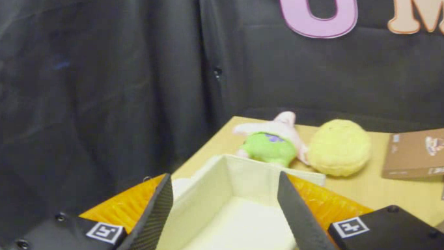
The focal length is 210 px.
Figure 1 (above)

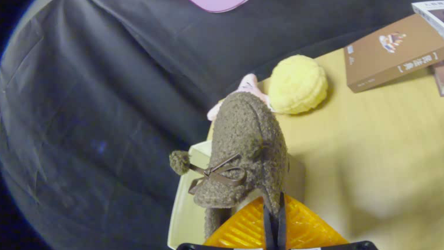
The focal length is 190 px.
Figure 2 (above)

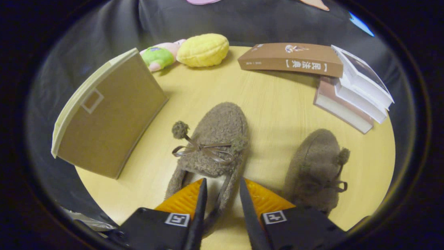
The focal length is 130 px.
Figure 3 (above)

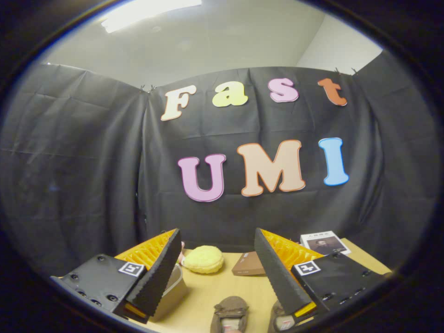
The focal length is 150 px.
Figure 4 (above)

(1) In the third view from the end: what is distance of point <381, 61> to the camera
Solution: I'd say 28.6 centimeters.
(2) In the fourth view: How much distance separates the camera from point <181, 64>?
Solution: Estimated at 123.6 centimeters.
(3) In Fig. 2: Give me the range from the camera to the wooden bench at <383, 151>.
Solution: Estimated at 25.9 centimeters.
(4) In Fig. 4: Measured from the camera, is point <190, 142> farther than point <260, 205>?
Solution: Yes.
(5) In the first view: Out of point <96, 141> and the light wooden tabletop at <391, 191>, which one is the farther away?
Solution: Point <96, 141>, by depth.
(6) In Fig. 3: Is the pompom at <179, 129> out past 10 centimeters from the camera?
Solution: Yes.
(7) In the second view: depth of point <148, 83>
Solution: Depth: 83.8 centimeters.
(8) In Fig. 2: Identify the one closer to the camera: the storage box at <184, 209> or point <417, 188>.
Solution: Point <417, 188> sits closer.
